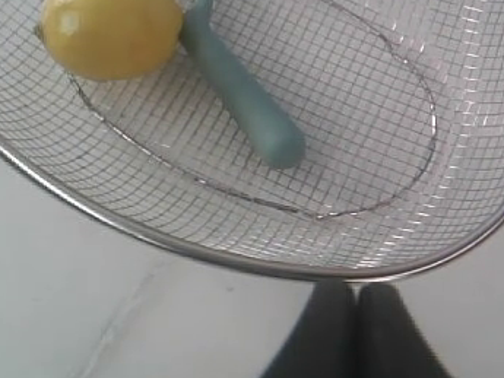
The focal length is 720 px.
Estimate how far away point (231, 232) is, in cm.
36.5
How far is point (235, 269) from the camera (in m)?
0.29
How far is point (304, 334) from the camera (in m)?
0.10
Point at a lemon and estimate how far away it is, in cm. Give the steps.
Pixel: (111, 16)
Edge pixels: (41, 21), (181, 21)
Size in pixels = 181 - 41 = 140 px
True size ≈ 6.4 cm
Distance = focal length · true size / size in pixels = 720 · 6.4 / 140 = 32.9 cm
